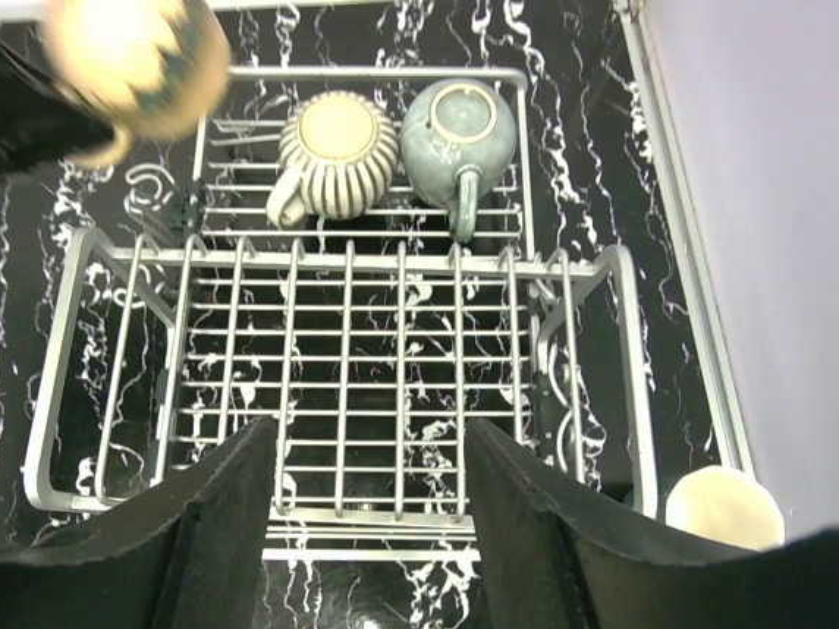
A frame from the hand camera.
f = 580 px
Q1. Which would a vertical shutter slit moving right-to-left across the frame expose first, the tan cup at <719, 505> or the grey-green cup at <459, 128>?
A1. The tan cup.

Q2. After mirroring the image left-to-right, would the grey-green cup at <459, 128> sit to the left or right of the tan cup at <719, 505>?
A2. Right.

